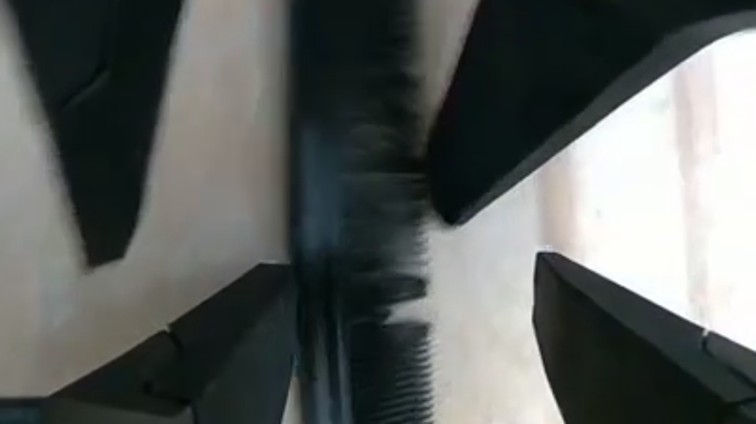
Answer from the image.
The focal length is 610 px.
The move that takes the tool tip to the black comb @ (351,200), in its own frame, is 0.4 inches left, 0.5 inches up and 0.2 inches forward.
